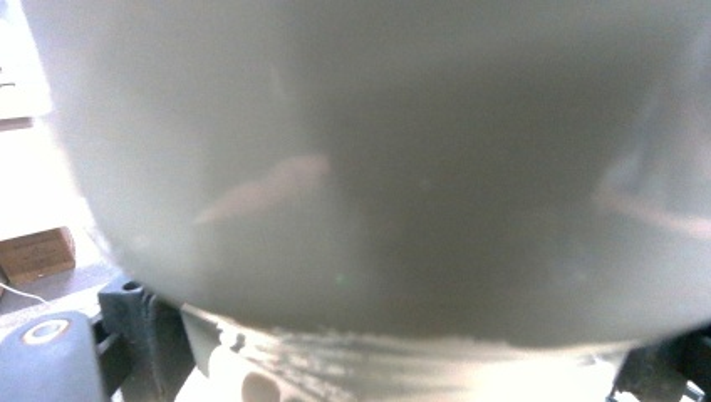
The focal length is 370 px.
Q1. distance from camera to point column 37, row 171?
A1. Looks like 107 cm.

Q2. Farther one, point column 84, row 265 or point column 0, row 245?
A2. That's point column 84, row 265.

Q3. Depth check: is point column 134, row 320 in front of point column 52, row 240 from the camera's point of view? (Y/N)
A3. Y

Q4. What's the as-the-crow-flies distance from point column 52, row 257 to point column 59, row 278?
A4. 10 cm

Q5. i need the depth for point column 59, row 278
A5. 146 cm from the camera.

